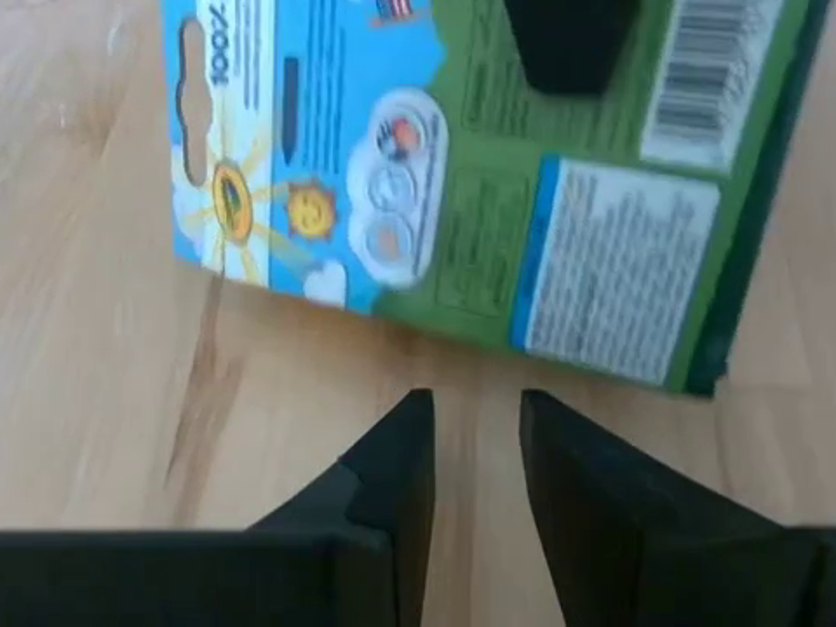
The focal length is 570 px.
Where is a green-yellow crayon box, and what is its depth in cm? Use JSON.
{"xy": [471, 208], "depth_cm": 9.6}
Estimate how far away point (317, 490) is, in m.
0.068
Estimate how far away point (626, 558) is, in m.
0.062
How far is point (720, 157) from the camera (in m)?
0.080
